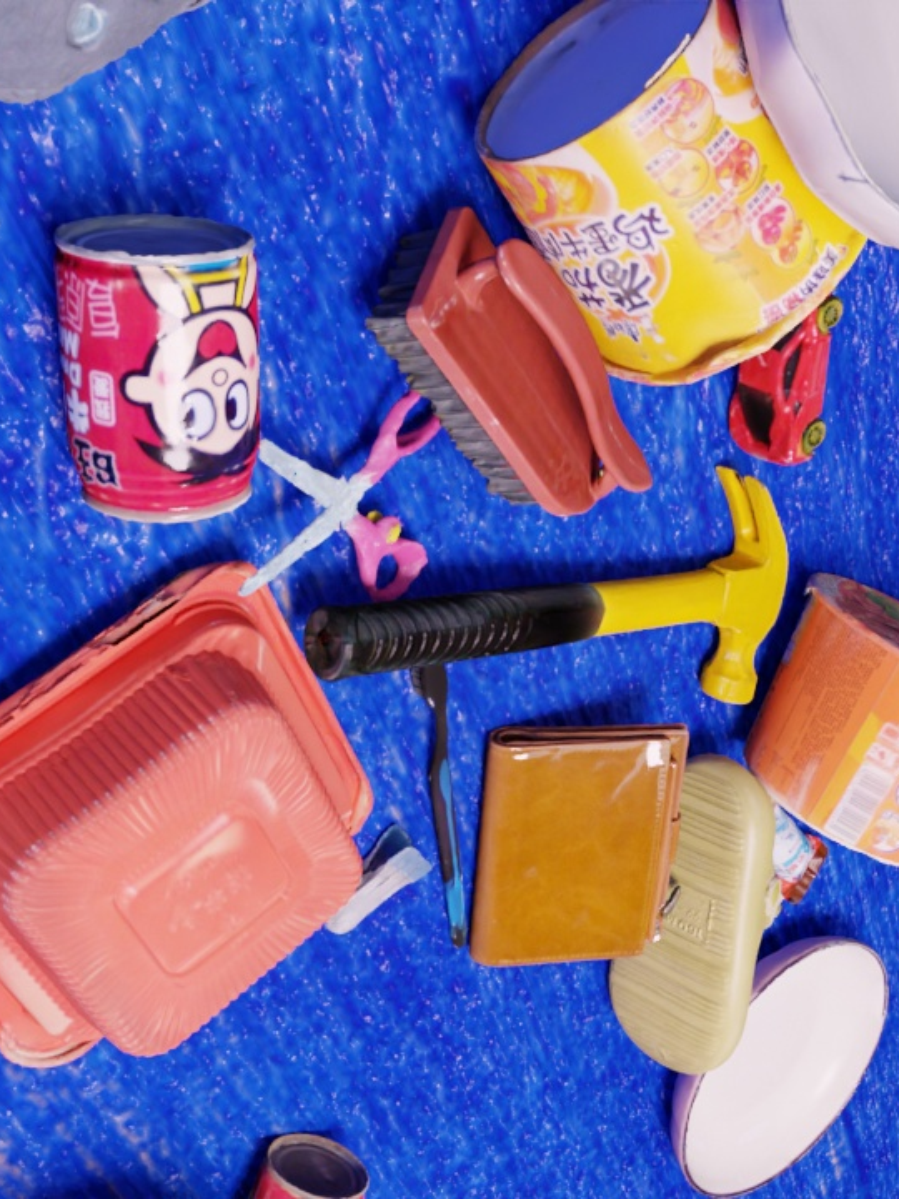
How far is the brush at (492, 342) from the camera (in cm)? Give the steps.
Edge pixels: (413, 235), (605, 496)
Real size parallel to the image plane ≈ 13.3 cm
Size in the image = sqrt((605 - 413)^2 + (496 - 235)^2) = 324 px
Focal length ≈ 1530 px
Distance = focal length * real size / size in the image = 1530 * 13.3 / 324 = 62.8 cm
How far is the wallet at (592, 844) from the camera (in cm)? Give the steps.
Edge pixels: (579, 727), (579, 961)
Real size parallel to the image plane ≈ 12.0 cm
Size in the image = 961 - 727 = 234 px
Distance = focal length * real size / size in the image = 1530 * 12.0 / 234 = 78.5 cm
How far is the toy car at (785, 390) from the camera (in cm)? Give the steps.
Edge pixels: (826, 299), (802, 463)
Real size parallel to the image plane ≈ 8.1 cm
Size in the image = sqrt((826 - 802)^2 + (463 - 299)^2) = 166 px
Distance = focal length * real size / size in the image = 1530 * 8.1 / 166 = 74.7 cm
